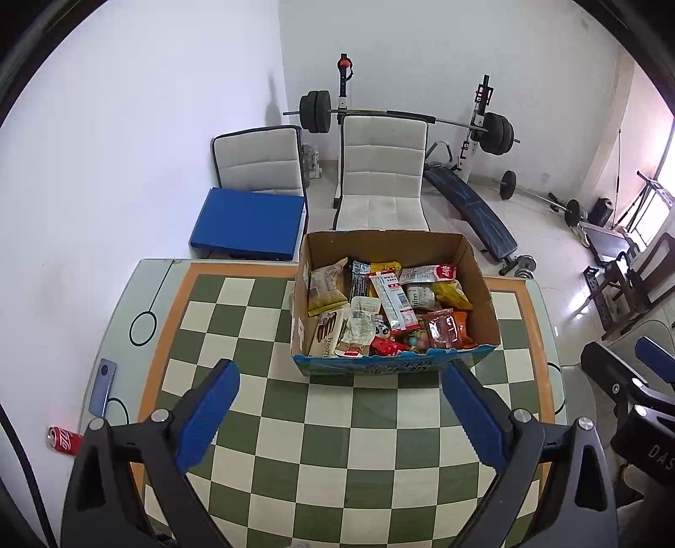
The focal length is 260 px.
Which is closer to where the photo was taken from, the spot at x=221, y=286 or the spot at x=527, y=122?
the spot at x=221, y=286

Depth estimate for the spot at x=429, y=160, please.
179.3 centimetres

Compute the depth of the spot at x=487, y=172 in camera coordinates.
185.0 centimetres

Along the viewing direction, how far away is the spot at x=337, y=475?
32.8 centimetres

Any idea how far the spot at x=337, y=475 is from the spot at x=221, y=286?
45.1 centimetres

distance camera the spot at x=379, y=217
108.7 centimetres

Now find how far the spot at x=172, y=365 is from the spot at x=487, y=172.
244.1 centimetres

